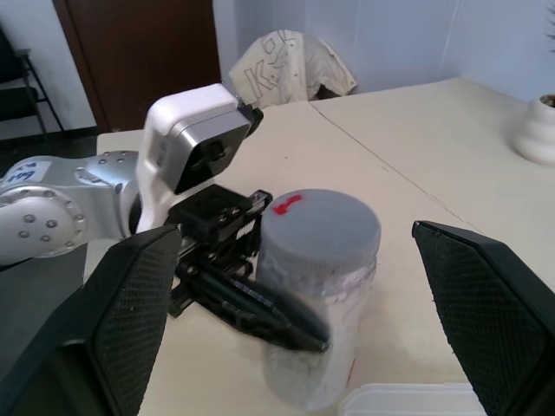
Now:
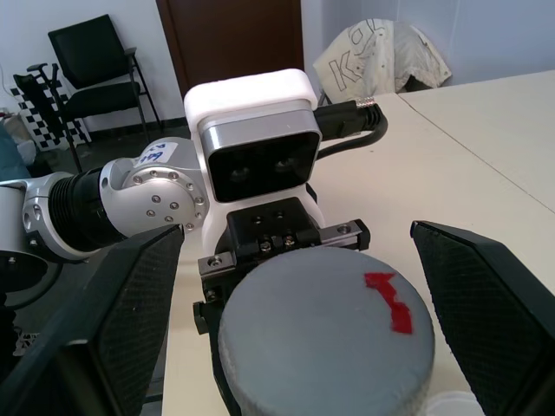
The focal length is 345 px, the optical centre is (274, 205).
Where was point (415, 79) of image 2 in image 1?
[325, 88]
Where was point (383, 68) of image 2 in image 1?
[296, 77]
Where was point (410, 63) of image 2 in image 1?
[320, 73]
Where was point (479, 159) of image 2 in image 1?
[383, 161]
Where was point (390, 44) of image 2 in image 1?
[301, 54]
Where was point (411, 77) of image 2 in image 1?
[321, 86]
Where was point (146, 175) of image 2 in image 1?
[16, 195]
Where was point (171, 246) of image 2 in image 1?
on the gripper
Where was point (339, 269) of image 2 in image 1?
moved
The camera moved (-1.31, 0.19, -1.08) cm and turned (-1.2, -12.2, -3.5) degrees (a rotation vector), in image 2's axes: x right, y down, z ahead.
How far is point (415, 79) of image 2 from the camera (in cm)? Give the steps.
Match in image 1: (325, 88)
Lens distortion: small
Without the rotation = (325, 88) rotated by (1.2, 12.2, 3.5) degrees = (412, 79)
Disparity in x = 412 - 415 = -3 px, too small to triangulate
Depth by eye ≈ 109.2 cm
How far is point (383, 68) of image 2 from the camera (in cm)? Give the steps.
Match in image 1: (296, 77)
Lens distortion: small
Without the rotation = (296, 77) rotated by (1.2, 12.2, 3.5) degrees = (381, 67)
Disparity in x = 381 - 383 = -2 px, too small to triangulate
Depth by eye ≈ 113.6 cm
